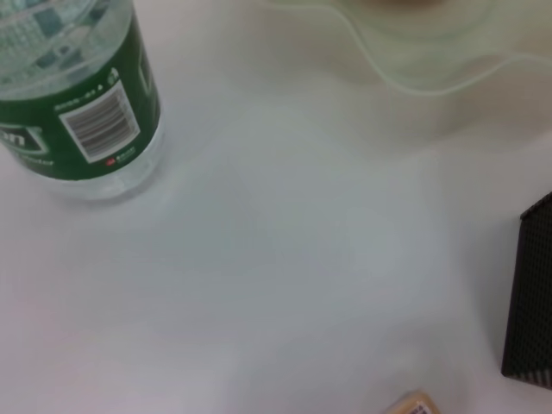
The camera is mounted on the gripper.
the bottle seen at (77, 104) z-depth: 151 millimeters
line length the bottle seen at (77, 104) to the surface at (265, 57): 117 millimeters
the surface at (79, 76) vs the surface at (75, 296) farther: The surface at (75, 296)
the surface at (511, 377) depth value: 199 millimeters
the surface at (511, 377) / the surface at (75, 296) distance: 168 millimeters
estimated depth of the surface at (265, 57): 248 millimeters
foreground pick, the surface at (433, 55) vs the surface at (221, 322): The surface at (221, 322)
